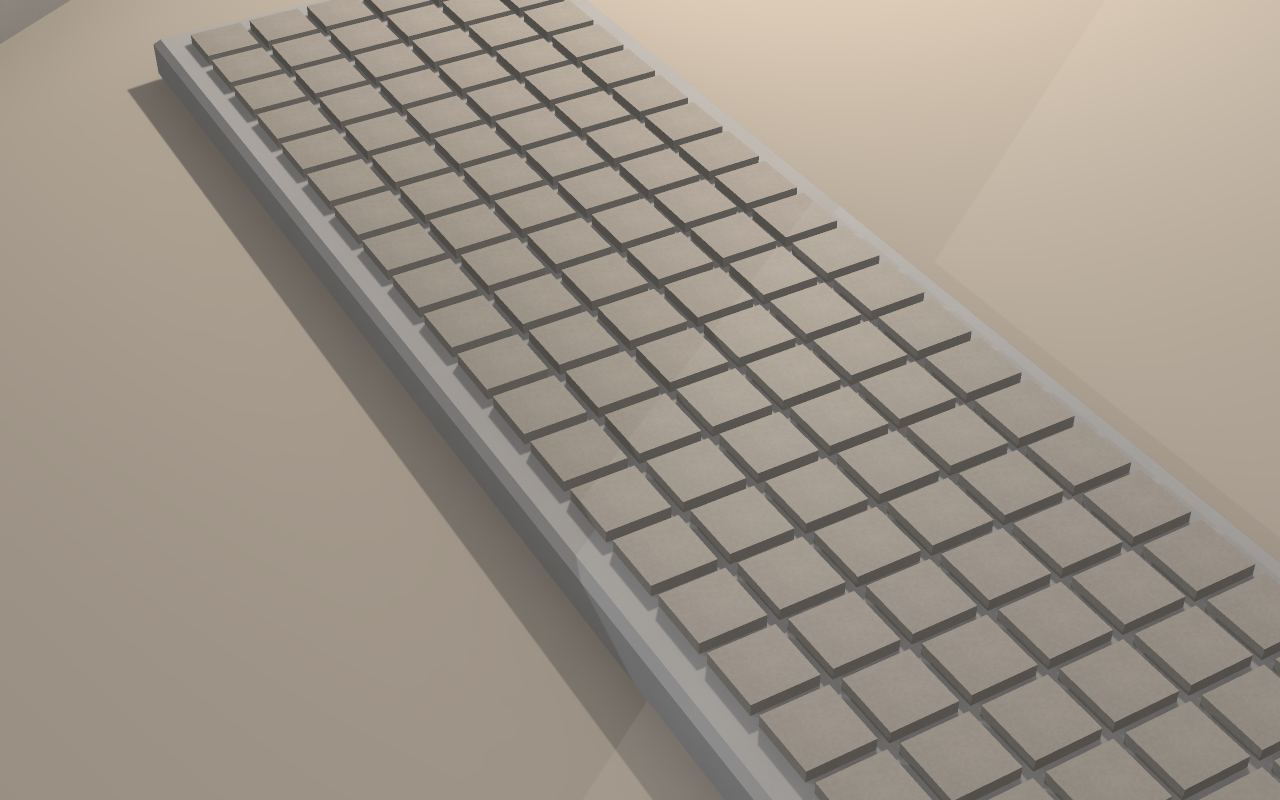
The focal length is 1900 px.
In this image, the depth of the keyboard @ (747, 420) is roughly 433 millimetres.
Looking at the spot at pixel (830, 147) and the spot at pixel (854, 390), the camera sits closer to the spot at pixel (854, 390).
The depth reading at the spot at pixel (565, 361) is 448 millimetres.
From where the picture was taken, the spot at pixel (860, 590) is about 391 millimetres away.
